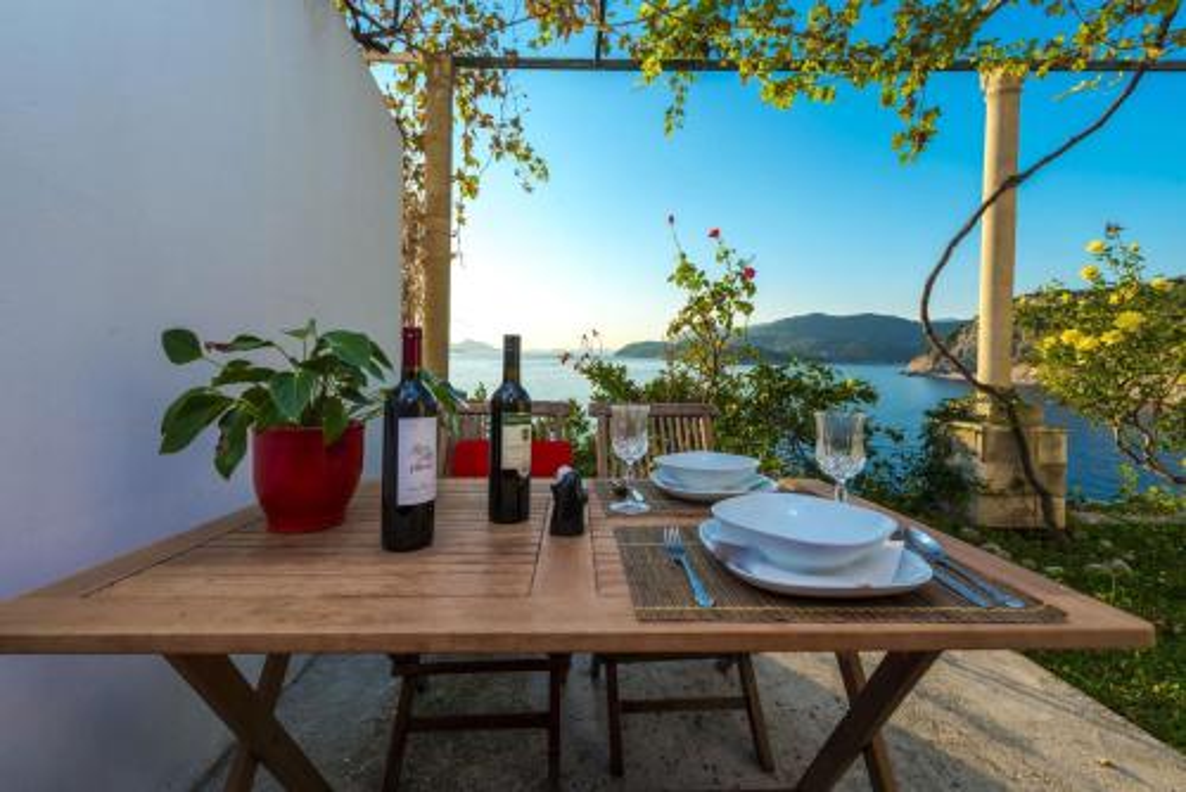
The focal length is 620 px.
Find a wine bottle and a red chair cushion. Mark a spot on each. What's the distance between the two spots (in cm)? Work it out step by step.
Wine bottle: pixel (409, 456), depth ~ 78.4 cm
Red chair cushion: pixel (482, 458), depth ~ 166.7 cm
Difference across the image ~ 11.2 cm
Depth difference = 166.7 - 78.4 = 88.3 cm
Distance = sqrt(difference across the image**2 + depth difference**2) = sqrt(11.2**2 + 88.3**2) = 89.0 cm
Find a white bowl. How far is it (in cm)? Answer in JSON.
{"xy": [802, 529], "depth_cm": 76.8}
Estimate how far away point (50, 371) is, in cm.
88.6
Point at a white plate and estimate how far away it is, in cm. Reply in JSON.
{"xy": [821, 582], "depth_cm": 66.8}
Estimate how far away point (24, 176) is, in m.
0.847
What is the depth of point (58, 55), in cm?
89.4
